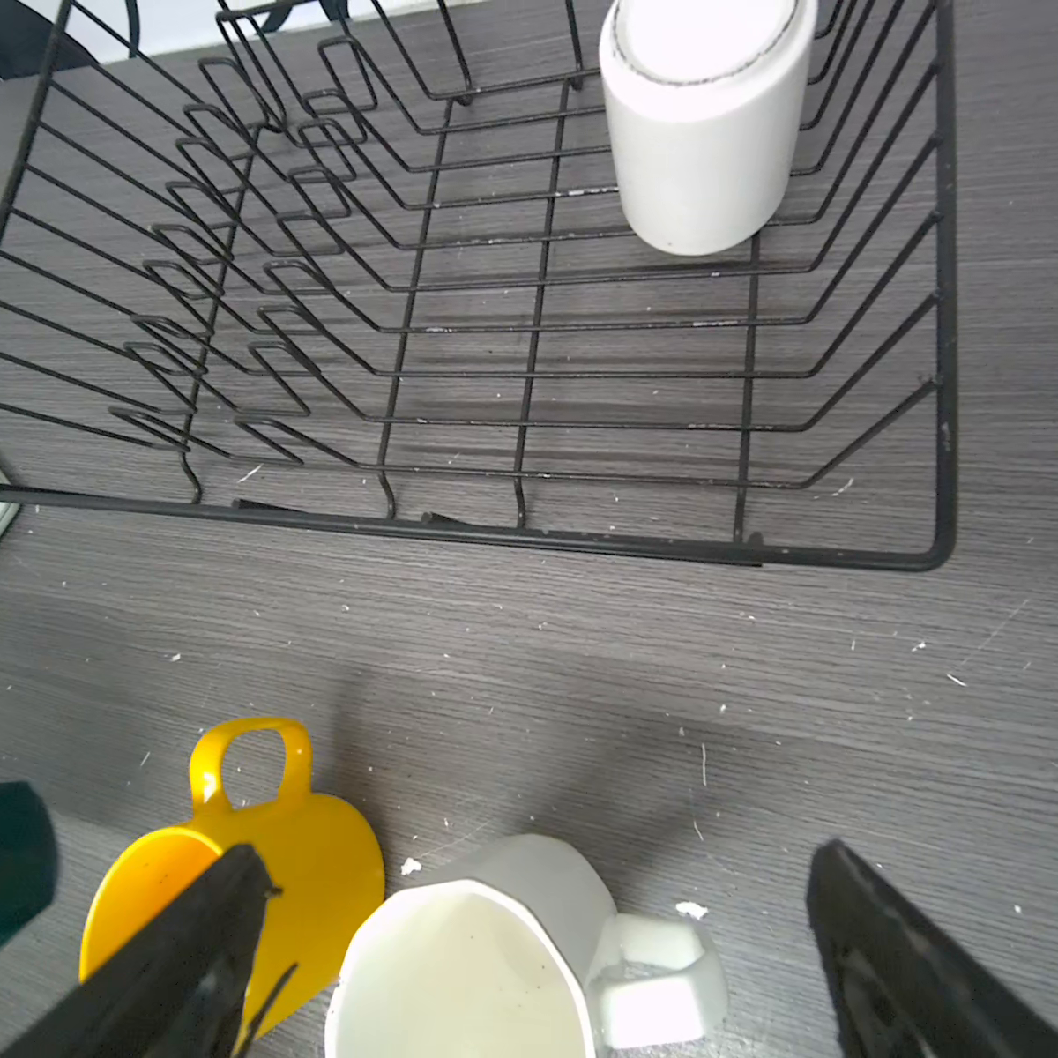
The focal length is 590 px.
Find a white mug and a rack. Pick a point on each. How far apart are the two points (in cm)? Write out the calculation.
White mug: pixel (450, 972), depth ≈ 23.2 cm
Rack: pixel (556, 368), depth ≈ 33.3 cm
Offset across the image ≈ 25.2 cm
Depth offset = 33.3 - 23.2 = 10.1 cm
Total distance = √(offset across the image² + depth offset²) = √(25.2² + 10.1²) = 27.1 cm
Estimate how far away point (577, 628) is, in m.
0.298
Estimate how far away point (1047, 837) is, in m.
0.229
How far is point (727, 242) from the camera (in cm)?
28.5
